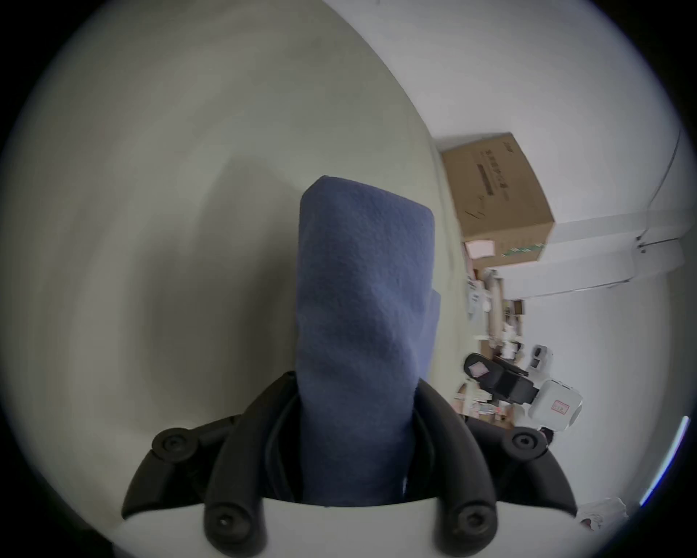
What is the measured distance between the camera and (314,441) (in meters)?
0.063

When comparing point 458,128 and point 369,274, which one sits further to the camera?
point 458,128

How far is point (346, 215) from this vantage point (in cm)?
7.5

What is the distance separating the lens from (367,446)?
0.058 m

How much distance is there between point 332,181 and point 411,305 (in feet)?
0.193

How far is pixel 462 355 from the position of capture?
0.563 metres

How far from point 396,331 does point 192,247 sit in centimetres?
9.5

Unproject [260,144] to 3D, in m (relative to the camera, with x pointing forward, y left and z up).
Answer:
(0.109, 0.058, 0.089)

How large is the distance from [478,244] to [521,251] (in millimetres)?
323

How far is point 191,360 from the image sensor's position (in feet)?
0.227

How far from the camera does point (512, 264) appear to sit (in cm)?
107.8

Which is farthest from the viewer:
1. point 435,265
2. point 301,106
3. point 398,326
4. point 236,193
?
point 435,265

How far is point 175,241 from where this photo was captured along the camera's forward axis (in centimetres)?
7.1

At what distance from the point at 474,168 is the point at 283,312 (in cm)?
123.2

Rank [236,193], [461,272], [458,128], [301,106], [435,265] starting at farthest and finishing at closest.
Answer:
[458,128] > [461,272] > [435,265] > [301,106] > [236,193]

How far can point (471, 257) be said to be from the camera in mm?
1040

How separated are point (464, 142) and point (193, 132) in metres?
1.370

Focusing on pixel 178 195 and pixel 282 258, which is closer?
pixel 178 195

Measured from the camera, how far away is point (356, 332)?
0.068 metres

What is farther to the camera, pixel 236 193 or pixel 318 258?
pixel 236 193

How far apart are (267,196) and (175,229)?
0.058 m

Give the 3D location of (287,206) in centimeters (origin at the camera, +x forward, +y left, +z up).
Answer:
(12.5, 3.9, 4.7)

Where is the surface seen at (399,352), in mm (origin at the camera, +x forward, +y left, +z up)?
(67, -17, -25)
